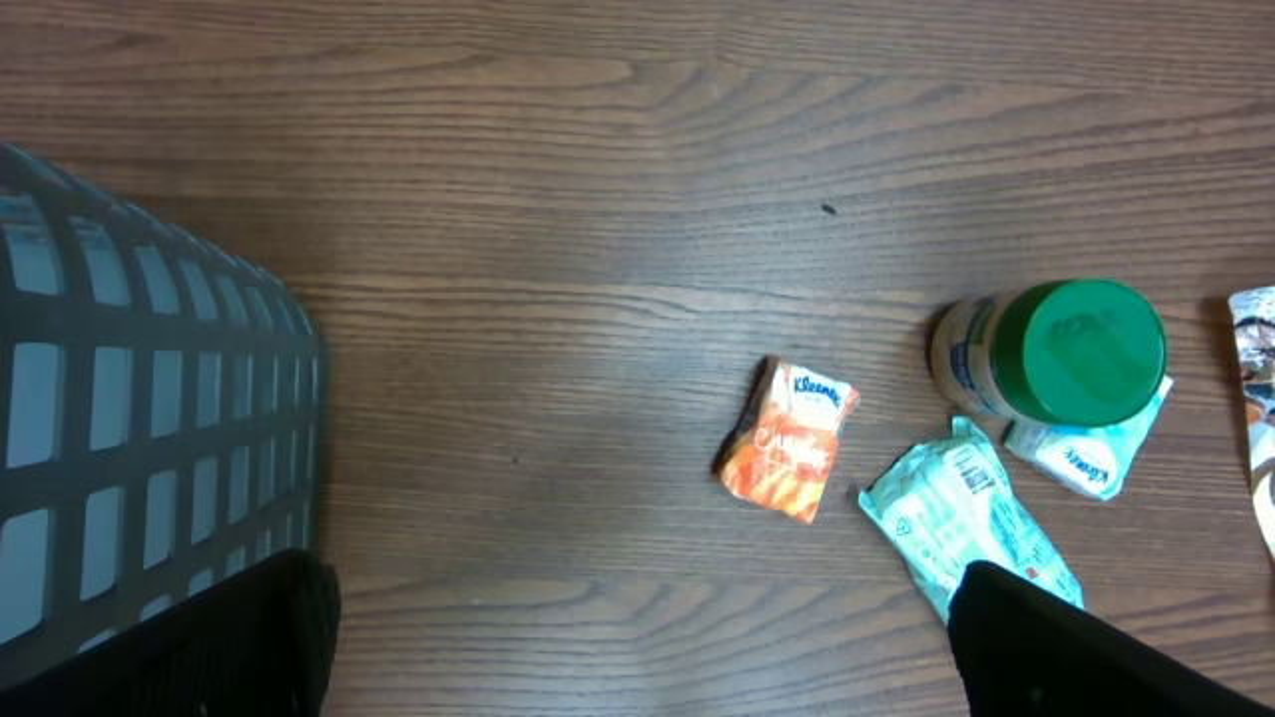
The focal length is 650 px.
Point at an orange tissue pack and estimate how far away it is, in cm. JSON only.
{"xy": [785, 439], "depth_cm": 32.6}
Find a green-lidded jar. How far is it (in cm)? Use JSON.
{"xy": [1046, 351], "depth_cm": 27.7}
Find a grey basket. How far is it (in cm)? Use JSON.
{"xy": [166, 355], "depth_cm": 19.2}
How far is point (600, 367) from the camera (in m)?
0.354
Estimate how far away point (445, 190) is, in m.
0.350
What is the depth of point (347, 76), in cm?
34.8
